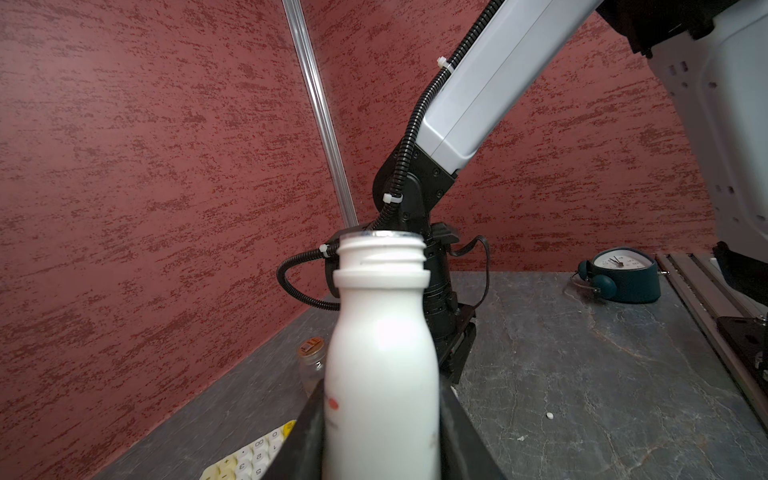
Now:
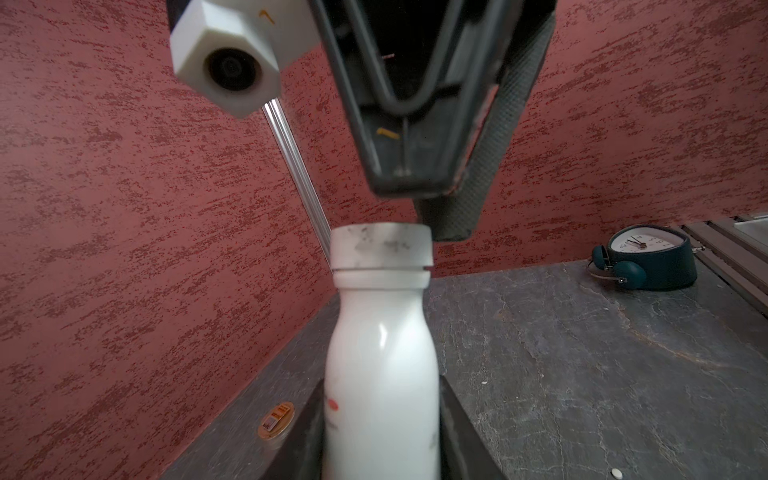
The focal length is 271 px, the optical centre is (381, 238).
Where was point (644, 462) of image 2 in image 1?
[571, 411]
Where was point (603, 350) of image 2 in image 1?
[566, 340]
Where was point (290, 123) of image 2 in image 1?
[333, 119]
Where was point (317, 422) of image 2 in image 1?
on the gripper
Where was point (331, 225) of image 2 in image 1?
[357, 213]
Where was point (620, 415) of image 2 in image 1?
[565, 382]
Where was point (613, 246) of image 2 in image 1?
[596, 262]
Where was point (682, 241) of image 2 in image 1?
[650, 264]
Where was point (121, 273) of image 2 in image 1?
[196, 227]
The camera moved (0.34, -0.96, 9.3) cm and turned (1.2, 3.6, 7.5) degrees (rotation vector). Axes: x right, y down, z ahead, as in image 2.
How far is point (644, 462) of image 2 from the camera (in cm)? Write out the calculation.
Same point in image 1: (571, 411)
Lens distortion: small, but non-square pixels can throw off triangulation
Estimated depth ≈ 21.5 cm
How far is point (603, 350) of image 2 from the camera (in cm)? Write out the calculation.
Same point in image 1: (566, 340)
Lens distortion: small
Without the rotation = (566, 340) rotated by (-1.2, -3.6, -7.5) degrees = (555, 319)
Parallax in x = 555 - 603 = -48 px
Pixels from centre = 555 - 381 = 174 px
Depth = (focal length * move right - pixels from centre * move ahead) / parallax = (271 * 0.34 - 174 * 9.3) / (-48) = (92.14 - 1618.2) / (-48) = -1526.06 / (-48) = 31.8 cm
